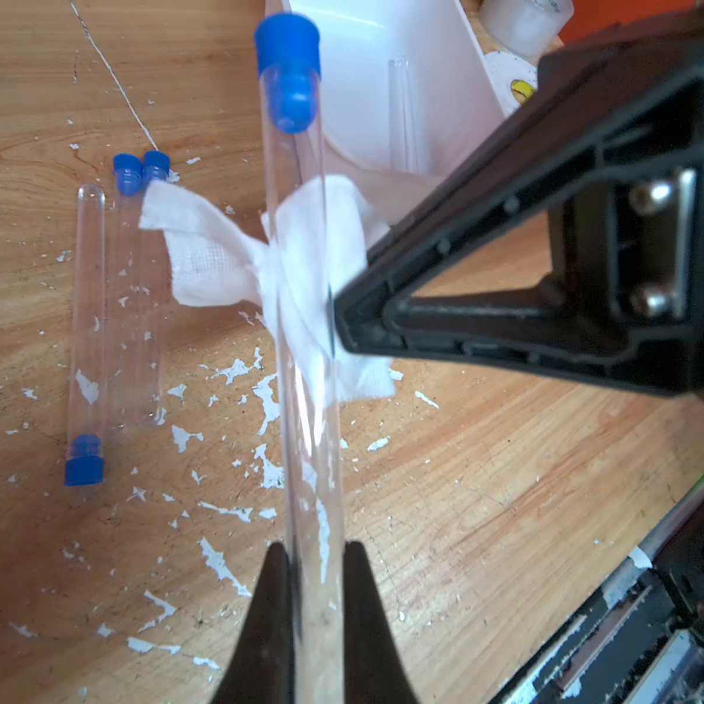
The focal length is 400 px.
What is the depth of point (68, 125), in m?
0.254
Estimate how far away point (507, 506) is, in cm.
25.8
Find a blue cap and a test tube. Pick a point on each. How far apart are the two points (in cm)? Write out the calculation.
Blue cap: pixel (288, 37), depth ≈ 8.7 cm
Test tube: pixel (88, 318), depth ≈ 21.4 cm
Gap in the image plane ≈ 13.1 cm
Depth gap = 21.4 - 8.7 = 12.7 cm
Distance = sqrt(gap in the image plane^2 + depth gap^2) = sqrt(13.1^2 + 12.7^2) = 18.2 cm
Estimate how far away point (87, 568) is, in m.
0.180
